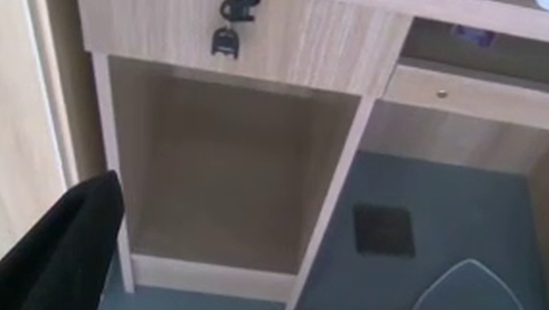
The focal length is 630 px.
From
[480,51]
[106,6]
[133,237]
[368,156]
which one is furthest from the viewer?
[368,156]

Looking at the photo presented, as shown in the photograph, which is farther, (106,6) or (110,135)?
(110,135)

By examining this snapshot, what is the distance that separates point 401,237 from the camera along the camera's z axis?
120.5 centimetres

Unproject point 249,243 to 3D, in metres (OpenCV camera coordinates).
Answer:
(-0.041, 0.147, 1.015)

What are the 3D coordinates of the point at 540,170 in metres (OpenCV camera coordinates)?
(0.550, 0.035, 1.285)

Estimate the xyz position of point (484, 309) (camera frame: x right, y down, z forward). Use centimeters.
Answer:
(39.0, 29.0, 113.6)

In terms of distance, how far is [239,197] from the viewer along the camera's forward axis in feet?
3.497

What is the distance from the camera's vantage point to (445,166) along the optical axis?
4.368 feet

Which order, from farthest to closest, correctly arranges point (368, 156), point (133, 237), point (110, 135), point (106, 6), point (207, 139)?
point (368, 156) > point (207, 139) > point (133, 237) > point (110, 135) > point (106, 6)

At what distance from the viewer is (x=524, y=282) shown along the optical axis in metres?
1.183

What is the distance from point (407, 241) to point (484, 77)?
0.629 meters

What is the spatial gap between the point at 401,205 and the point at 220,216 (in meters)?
0.405

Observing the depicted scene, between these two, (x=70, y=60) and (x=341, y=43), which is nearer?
(x=341, y=43)

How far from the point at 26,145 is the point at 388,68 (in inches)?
16.02

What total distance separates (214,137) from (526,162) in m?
0.670

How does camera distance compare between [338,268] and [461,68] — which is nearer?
[461,68]

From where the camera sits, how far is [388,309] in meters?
1.110

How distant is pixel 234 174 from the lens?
1.094 meters

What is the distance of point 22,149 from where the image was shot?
2.381ft

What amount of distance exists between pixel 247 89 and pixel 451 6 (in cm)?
70.5

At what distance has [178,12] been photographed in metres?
0.583

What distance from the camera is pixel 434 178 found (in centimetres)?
130.7

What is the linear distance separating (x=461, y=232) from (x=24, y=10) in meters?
0.926
